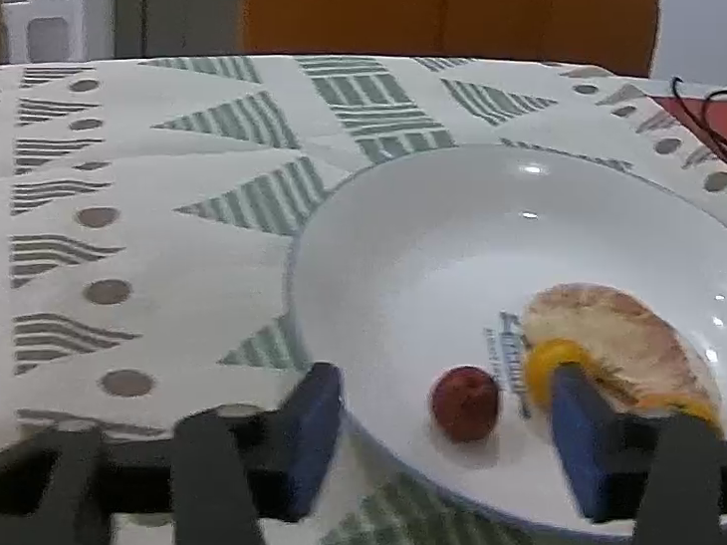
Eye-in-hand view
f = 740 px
- How much jaw opening does the small dark red fruit at x=465, y=400 require? Answer in metres. Digits only.
= 0.023
- How far does the camera sit from the small dark red fruit at x=465, y=400? Answer in metres. Digits only.
= 0.234
- Tell me the distance between the camera and the plate at x=415, y=269. Answer in metres. Digits only.
= 0.301
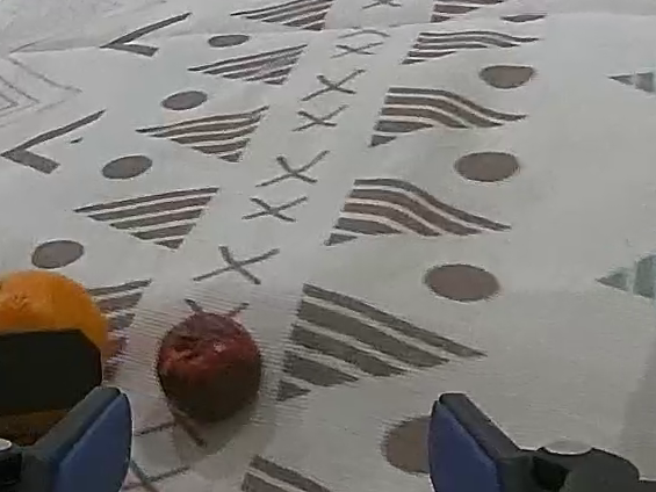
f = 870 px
- How much jaw opening does the small wrinkled dark red fruit at x=209, y=368 require? Answer in metres. Digits only.
= 0.025
- How far does the camera sit from the small wrinkled dark red fruit at x=209, y=368? Answer in metres. Digits only.
= 0.200
